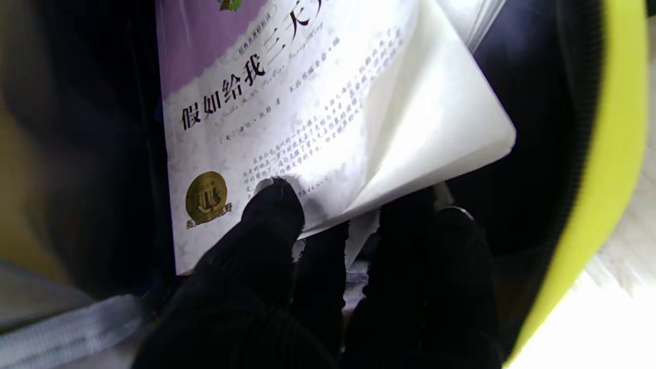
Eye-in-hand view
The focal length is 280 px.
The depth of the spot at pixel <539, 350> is 121mm.
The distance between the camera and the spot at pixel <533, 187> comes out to 115mm.
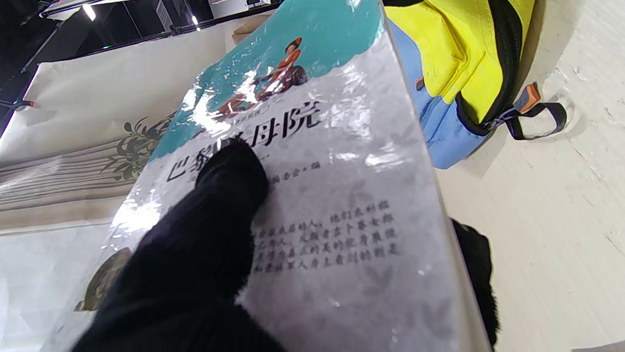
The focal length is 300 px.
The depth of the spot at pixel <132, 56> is 1085mm.
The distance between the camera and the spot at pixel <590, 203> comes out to 258mm.
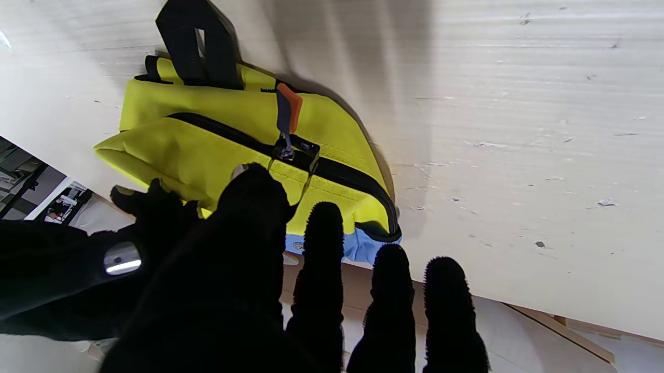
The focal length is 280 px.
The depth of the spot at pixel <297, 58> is 200mm.
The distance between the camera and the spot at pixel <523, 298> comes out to 472mm.
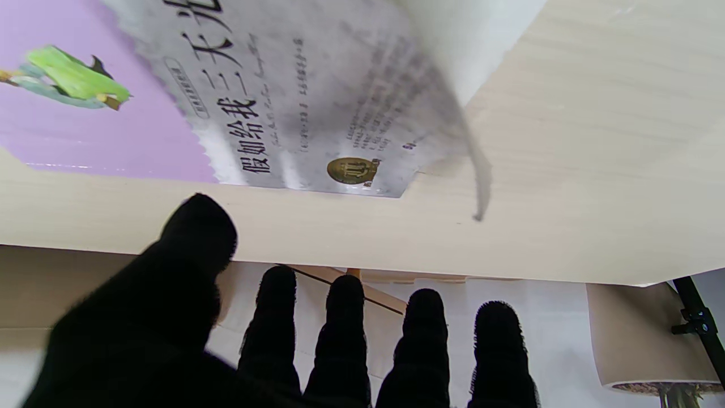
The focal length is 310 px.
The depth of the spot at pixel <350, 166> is 177mm.
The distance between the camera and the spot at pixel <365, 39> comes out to 106mm.
